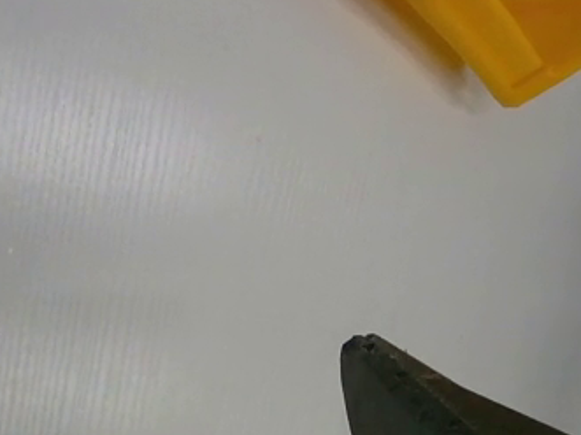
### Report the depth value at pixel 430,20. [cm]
It's 34.1 centimetres away.

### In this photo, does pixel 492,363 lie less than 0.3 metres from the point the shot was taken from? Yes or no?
no

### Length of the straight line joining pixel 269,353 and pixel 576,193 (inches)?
Estimated: 12.3 inches.

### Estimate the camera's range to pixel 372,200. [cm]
36.7 centimetres from the camera.

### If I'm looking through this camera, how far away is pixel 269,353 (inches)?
12.8 inches from the camera.

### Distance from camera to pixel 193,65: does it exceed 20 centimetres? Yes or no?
yes

